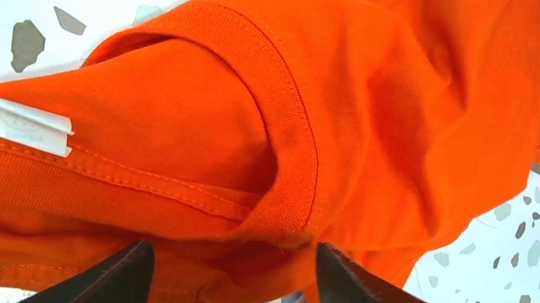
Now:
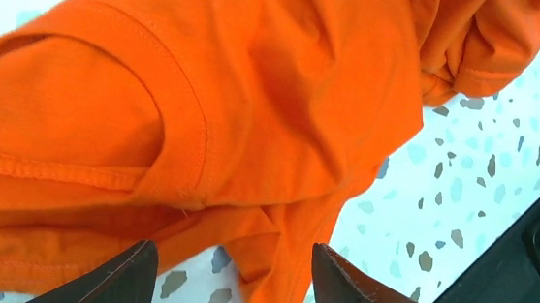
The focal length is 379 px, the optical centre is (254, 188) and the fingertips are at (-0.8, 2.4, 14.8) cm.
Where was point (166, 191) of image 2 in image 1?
[273, 227]
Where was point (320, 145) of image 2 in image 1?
[423, 195]
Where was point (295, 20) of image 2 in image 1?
[427, 58]
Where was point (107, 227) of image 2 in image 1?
[196, 253]
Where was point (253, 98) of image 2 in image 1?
[366, 134]
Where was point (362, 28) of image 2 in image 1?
[493, 77]
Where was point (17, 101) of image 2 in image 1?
[131, 103]
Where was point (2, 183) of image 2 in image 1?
[98, 189]
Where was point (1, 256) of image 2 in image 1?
[82, 264]
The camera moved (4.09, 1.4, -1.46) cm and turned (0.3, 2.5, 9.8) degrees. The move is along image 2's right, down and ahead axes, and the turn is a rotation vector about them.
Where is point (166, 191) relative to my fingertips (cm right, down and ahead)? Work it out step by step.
Match in image 1: (273, 227)
Lens distortion: small
Without the rotation = (273, 227) rotated by (-0.3, -2.5, -9.8) degrees = (263, 227)
Disparity in x = 263 − 166 = 97 px
Pixels from centre = 263 − 254 = 9 px
Depth = (focal length × move right − pixels from centre × move ahead) / disparity = (379 × 4.09 − 9 × (-1.46)) / 97 = (1550.11 − (-13.14)) / 97 = 1563.25 / 97 = 16.1 cm
Right of the camera = (x − centre x) × depth / focal length = (166 − 254) × 16.1 / 379 = -3.7 cm
Down from the camera = (y − centre y) × depth / focal length = (191 − 188) × 16.1 / 379 = 0.1 cm
Offset = (right, down, depth) − fingertips = (-3.7, 0.1, 16.1) − (-0.8, 2.4, 14.8) = (-2.9, -2.3, 1.3) cm
If I closed now, would that point be between the fingertips? no
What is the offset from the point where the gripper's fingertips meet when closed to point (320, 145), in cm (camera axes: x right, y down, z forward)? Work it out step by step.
Match in image 1: (423, 195)
Lens distortion: small
Without the rotation = (423, 195) rotated by (-0.3, -2.5, -9.8) degrees = (403, 170)
Disparity in x = 403 − 320 = 83 px
Pixels from centre = 403 − 254 = 149 px
Depth = (focal length × move right − pixels from centre × move ahead) / disparity = (379 × 4.09 − 149 × (-1.46)) / 83 = (1550.11 − (-217.54)) / 83 = 1767.65 / 83 = 21.3 cm
Right of the camera = (x − centre x) × depth / focal length = (320 − 254) × 21.3 / 379 = 3.7 cm
Down from the camera = (y − centre y) × depth / focal length = (145 − 188) × 21.3 / 379 = -2.4 cm
Offset = (right, down, depth) − fingertips = (3.7, -2.4, 21.3) − (-0.8, 2.4, 14.8) = (4.5, -4.8, 6.5) cm
If I closed now, would that point be between the fingertips? no
